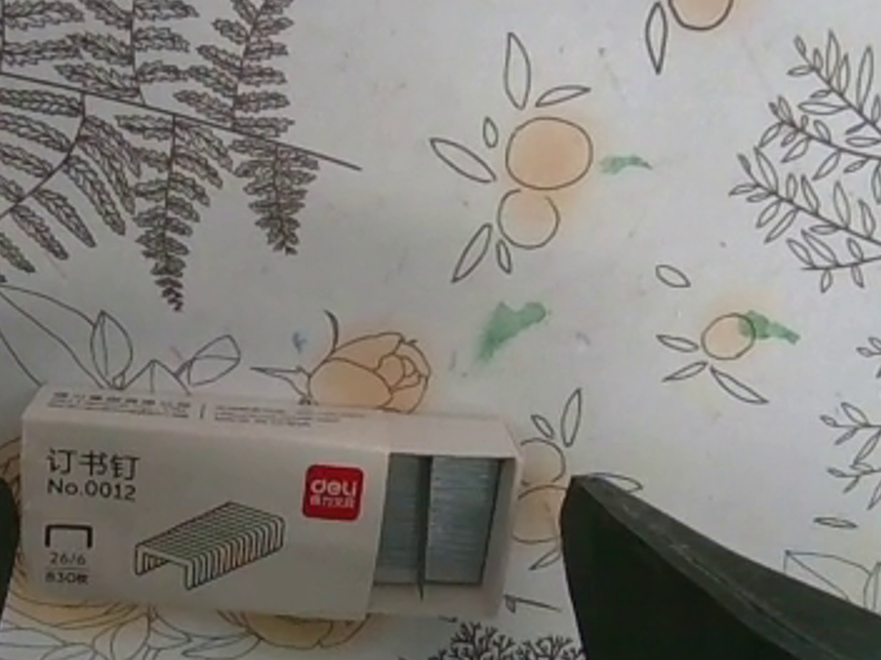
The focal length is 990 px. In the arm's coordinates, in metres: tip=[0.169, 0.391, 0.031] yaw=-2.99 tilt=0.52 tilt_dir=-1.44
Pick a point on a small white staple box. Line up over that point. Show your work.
Small white staple box: pixel (208, 503)
Going straight down, the gripper lands at: (287, 504)
Error right in the picture ≈ -0.012 m
Error up in the picture ≈ 0.001 m
Picture right, in the arm's axes = (cos(yaw), sin(yaw)) = (cos(-2.99), sin(-2.99)) = (-0.989, -0.151)
Picture up, in the arm's axes = (-sin(yaw), cos(yaw)) = (0.151, -0.989)
Move = error right × picture right + error up × picture up = -0.012 × (-0.989, -0.151) + 0.001 × (0.151, -0.989) = (0.012, 0.001) m
New position = tip + move = (0.169, 0.391) + (0.012, 0.001) = (0.181, 0.392) m
Distance to move = √(0.012² + 0.001²) = 0.012 m
Lined up to begin with (within 0.02 m)? 0.012 < 0.02, so yes
